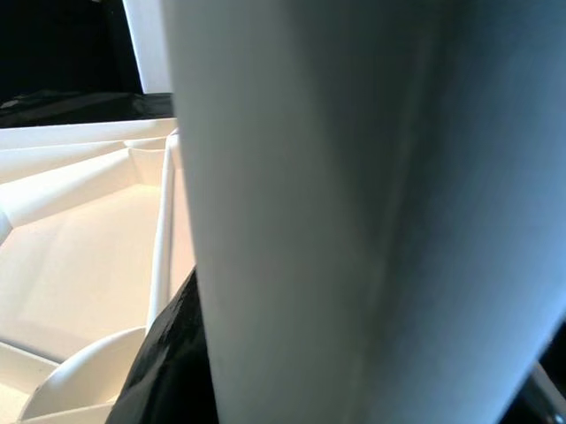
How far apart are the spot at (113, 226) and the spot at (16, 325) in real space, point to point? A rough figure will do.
8 centimeters
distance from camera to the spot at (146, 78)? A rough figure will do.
55 centimeters
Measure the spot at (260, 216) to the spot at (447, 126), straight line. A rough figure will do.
3 centimeters
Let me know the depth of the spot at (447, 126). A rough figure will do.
4 centimeters
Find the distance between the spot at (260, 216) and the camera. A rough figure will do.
5 centimeters
